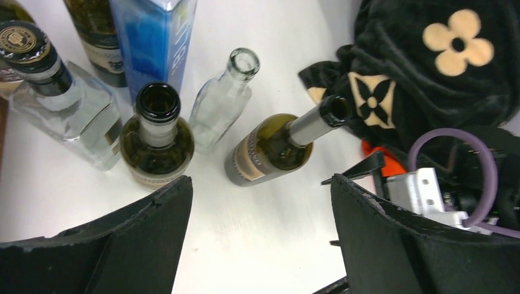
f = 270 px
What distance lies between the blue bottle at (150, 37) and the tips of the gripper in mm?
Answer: About 195 millimetres straight-line.
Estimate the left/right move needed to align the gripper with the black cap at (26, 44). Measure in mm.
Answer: Approximately 146 millimetres to the left.
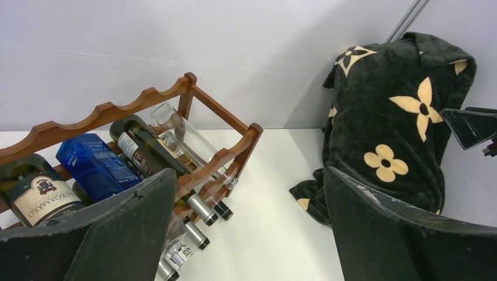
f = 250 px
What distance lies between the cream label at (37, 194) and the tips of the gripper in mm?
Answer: About 380 millimetres straight-line.
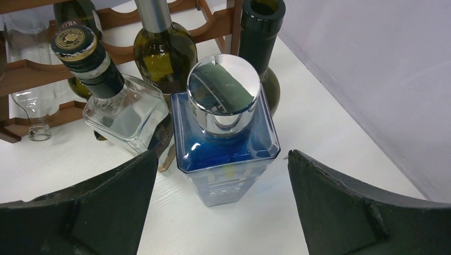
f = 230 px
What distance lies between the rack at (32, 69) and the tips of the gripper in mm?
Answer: About 305 millimetres straight-line.
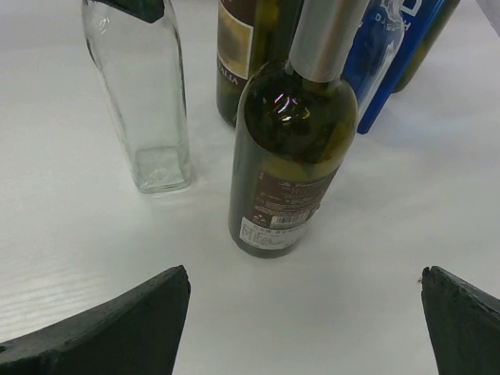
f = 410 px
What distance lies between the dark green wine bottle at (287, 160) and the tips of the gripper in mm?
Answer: About 108 millimetres straight-line.
